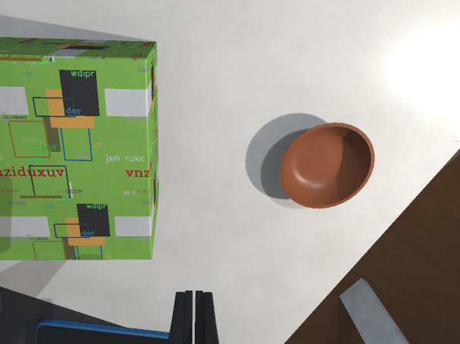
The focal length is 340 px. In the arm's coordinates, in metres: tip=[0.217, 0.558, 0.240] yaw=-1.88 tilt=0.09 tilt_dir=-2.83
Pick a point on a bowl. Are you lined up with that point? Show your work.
Bowl: at (326, 165)
Spot straight below the gripper: (184, 123)
Gap right in the picture ≈ 0.126 m
Gap up in the picture ≈ -0.037 m
Picture right, in the arm's axes = (cos(yaw), sin(yaw)) = (cos(-1.88), sin(-1.88)) = (-0.304, -0.953)
Picture up, in the arm's axes = (-sin(yaw), cos(yaw)) = (0.953, -0.304)
Move = gap right × picture right + gap up × picture up = 0.126 × (-0.304, -0.953) + (-0.037) × (0.953, -0.304) = (-0.074, -0.109) m
Target = tip + move = (0.217, 0.558) + (-0.074, -0.109) = (0.143, 0.449) m
Length of the move = √((-0.074)² + (-0.109)²) = 0.132 m
Lined up (within 0.02 m)? 0.132 ≥ 0.02, so no
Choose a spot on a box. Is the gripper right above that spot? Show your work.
Box: at (12, 148)
Spot straight below the gripper: (184, 123)
Gap right in the picture ≈ -0.097 m
Gap up in the picture ≈ 0.015 m, ignoring height (the point only appears below the landing spot because of the viewpoint)
Picture right, in the arm's axes = (cos(yaw), sin(yaw)) = (cos(-1.88), sin(-1.88)) = (-0.304, -0.953)
Picture up, in the arm's axes = (-sin(yaw), cos(yaw)) = (0.953, -0.304)
Move = gap right × picture right + gap up × picture up = -0.097 × (-0.304, -0.953) + 0.015 × (0.953, -0.304) = (0.044, 0.088) m
Target = tip + move = (0.217, 0.558) + (0.044, 0.088) = (0.261, 0.646) m
Length of the move = √(0.044² + 0.088²) = 0.098 m
Lined up (within 0.02 m)? 0.098 ≥ 0.02, so no
